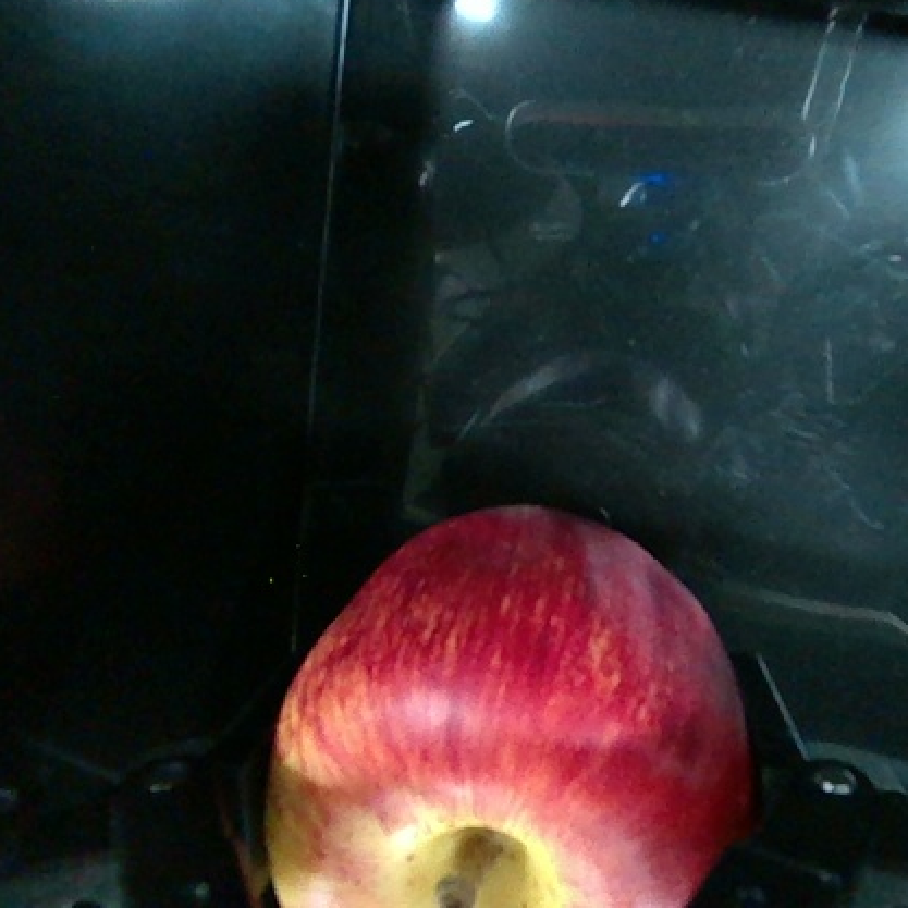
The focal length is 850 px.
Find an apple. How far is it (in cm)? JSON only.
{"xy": [510, 724], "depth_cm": 10.7}
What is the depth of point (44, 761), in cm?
12.6
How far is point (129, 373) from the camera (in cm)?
12.3
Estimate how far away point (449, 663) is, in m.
0.112
